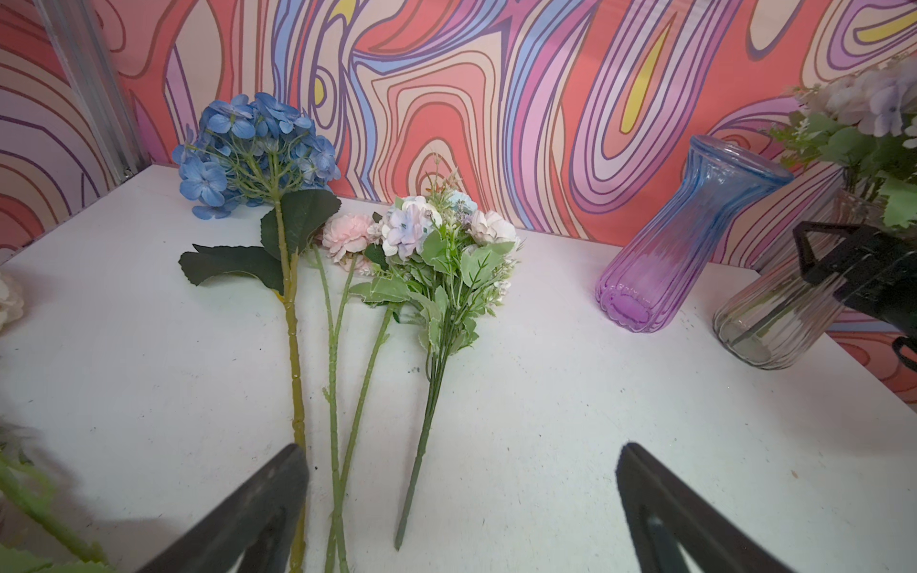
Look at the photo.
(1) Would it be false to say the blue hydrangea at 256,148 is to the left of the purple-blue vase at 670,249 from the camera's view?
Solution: No.
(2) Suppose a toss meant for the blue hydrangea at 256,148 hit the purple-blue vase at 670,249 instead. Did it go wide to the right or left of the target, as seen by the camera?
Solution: Right.
